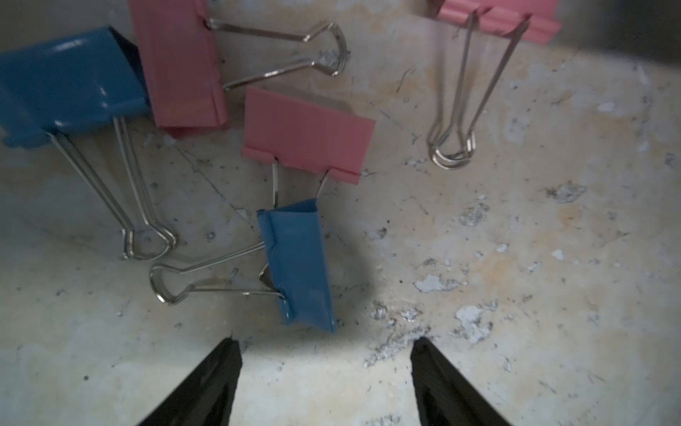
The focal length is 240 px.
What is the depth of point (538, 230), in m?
0.13
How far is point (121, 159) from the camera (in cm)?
10.2
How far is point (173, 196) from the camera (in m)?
0.11
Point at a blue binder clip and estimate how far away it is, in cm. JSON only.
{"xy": [72, 82], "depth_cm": 8.4}
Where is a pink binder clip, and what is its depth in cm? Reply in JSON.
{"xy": [173, 25], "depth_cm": 8.7}
